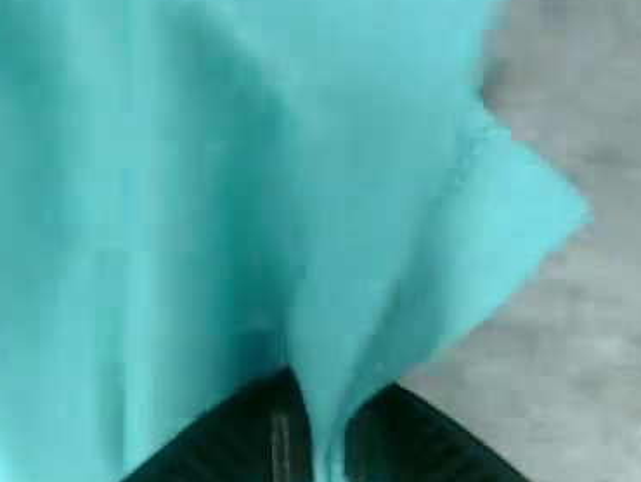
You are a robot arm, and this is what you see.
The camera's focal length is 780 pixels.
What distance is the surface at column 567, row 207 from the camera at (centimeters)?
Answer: 12.3 cm
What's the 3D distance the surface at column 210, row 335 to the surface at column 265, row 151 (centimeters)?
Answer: 3.3 cm
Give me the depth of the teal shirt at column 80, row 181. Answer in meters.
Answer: 0.120 m
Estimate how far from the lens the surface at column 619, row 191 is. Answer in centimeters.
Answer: 12.4 cm
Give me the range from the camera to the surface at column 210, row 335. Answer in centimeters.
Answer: 12.9 cm
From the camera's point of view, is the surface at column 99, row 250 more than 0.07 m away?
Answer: yes
